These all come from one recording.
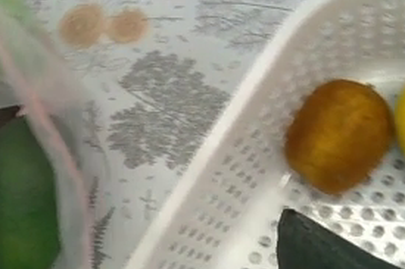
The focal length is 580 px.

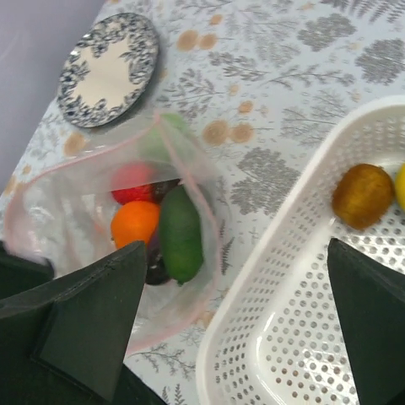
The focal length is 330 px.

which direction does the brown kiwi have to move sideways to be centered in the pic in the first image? left
